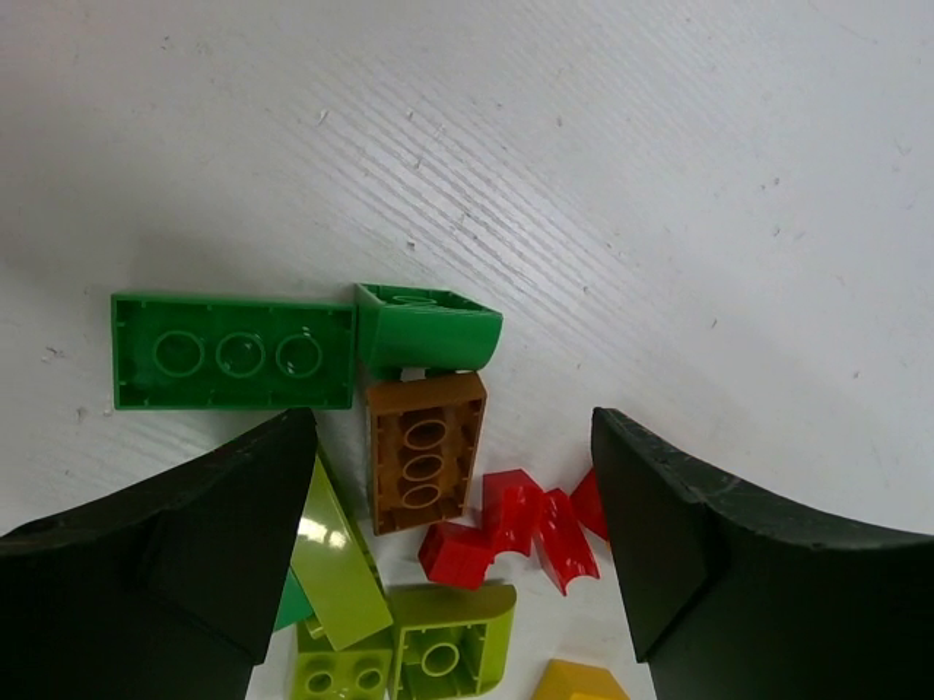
**Estimate the camera's range to the curved green brick at (x=428, y=327).
Options: 7.6 cm | 25.8 cm | 14.0 cm | 47.3 cm**
14.0 cm

**teleop check: sideways distance from claw to the curved green brick at (x=428, y=327) in cm?**
0.5 cm left.

**What distance separates the brown-orange brick at (x=425, y=451) from the camera?
Options: 31.4 cm | 59.3 cm | 16.7 cm**
16.7 cm

**How far from the tips of my gripper is the flat green brick at (x=234, y=352)?
Options: 4.4 cm | 3.0 cm | 6.5 cm | 2.0 cm**
6.5 cm

